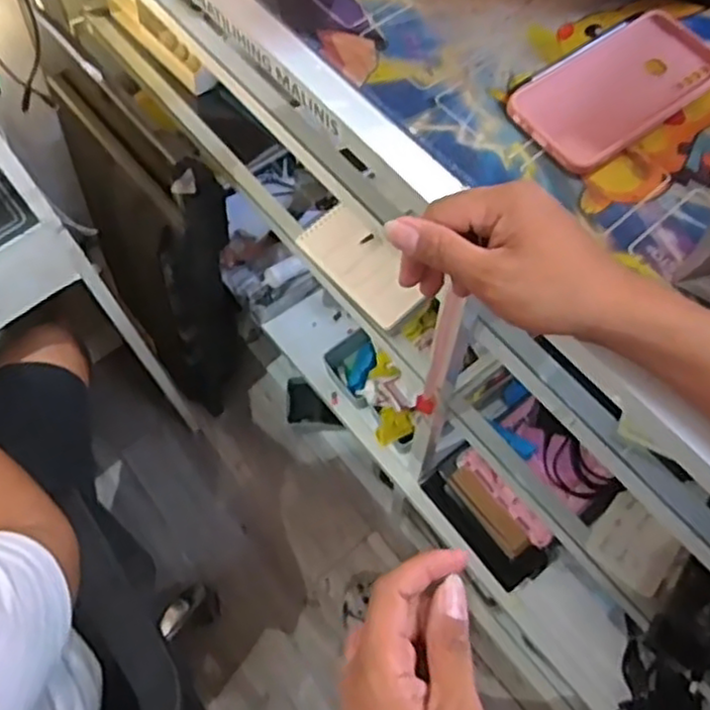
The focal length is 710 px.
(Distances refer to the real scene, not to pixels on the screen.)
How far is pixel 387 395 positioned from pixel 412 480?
14.9 centimetres

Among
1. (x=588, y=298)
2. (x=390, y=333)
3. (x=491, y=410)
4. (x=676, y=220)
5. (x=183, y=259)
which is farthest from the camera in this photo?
(x=491, y=410)

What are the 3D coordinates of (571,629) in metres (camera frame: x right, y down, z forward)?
(0.308, 0.387, 1.034)

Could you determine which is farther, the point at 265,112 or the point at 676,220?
the point at 265,112

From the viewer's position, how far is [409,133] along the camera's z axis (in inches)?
19.01

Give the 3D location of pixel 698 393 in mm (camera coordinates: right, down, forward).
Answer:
(182, 20, 370)

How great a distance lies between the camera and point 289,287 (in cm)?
123.9

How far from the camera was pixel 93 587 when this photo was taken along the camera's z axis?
2.563 ft

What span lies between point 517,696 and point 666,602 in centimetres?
63.8

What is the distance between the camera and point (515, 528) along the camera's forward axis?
1.080 metres

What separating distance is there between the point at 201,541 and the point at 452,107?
3.670 ft

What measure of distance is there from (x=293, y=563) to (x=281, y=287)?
53.9cm

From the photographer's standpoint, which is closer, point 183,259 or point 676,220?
point 676,220

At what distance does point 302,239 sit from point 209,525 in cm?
71.3

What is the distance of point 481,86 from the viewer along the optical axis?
0.497 m

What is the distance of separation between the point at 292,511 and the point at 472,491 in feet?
1.508

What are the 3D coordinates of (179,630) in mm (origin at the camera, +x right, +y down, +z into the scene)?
(-306, 477, 1301)

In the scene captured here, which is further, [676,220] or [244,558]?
[244,558]

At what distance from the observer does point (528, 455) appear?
3.593 ft

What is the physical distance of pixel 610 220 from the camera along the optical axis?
0.458m

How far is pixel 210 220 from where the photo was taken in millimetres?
1053

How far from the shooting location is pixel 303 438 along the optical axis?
1477 mm

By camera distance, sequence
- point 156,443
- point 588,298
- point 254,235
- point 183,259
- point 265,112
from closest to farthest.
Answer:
point 588,298 → point 265,112 → point 183,259 → point 254,235 → point 156,443
